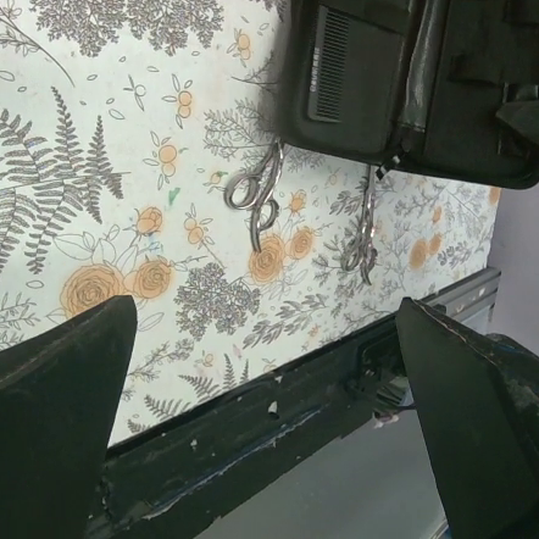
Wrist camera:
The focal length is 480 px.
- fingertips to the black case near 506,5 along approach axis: 28.3 centimeters
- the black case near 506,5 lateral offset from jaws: 17.4 centimeters to the right
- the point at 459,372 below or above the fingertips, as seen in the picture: below
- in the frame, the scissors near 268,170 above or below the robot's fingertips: above
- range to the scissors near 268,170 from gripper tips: 23.2 centimeters
